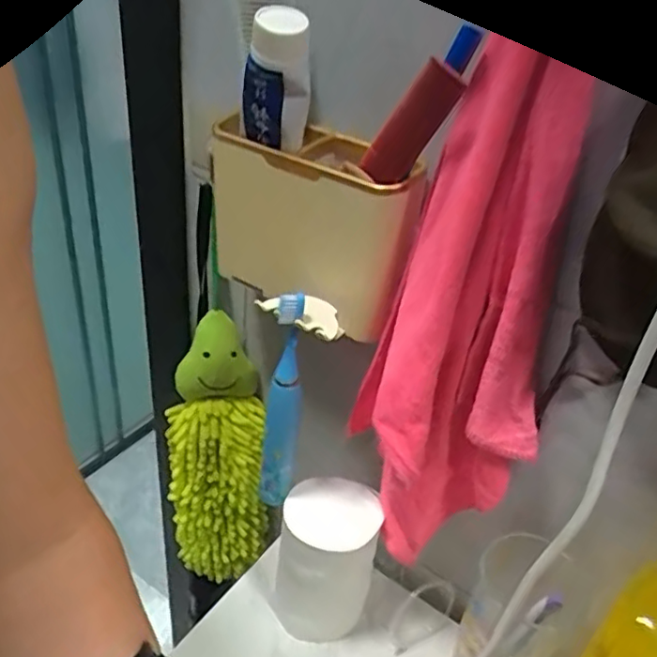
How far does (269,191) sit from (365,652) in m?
0.391

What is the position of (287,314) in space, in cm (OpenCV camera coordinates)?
(-2.6, -0.9, 39.7)

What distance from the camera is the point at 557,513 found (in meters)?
0.457

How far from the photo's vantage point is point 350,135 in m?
0.400

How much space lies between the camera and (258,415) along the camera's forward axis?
602 mm

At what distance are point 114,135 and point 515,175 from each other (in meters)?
0.371

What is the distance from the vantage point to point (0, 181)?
243 mm

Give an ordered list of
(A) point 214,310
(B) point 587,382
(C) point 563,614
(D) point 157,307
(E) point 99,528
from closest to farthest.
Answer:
(E) point 99,528, (B) point 587,382, (C) point 563,614, (A) point 214,310, (D) point 157,307

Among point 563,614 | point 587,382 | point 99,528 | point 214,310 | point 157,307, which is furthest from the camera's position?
point 157,307

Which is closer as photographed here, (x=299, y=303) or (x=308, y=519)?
(x=299, y=303)

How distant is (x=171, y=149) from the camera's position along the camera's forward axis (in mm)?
515

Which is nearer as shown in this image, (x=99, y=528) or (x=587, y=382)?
(x=99, y=528)

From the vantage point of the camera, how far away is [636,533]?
0.432 metres

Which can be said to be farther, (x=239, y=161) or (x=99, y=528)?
(x=239, y=161)

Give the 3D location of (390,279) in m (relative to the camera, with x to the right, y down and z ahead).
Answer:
(0.039, -0.031, 0.393)

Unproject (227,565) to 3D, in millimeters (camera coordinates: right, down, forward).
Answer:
(-113, 265, 694)

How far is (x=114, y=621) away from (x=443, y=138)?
12.58 inches

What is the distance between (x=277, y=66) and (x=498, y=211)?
0.147 meters

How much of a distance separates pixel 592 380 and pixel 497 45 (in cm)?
22.0

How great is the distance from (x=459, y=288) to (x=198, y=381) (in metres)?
0.301

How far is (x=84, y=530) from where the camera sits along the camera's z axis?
0.352m

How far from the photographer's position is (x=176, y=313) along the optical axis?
60.3 cm

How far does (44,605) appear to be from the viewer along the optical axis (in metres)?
0.326
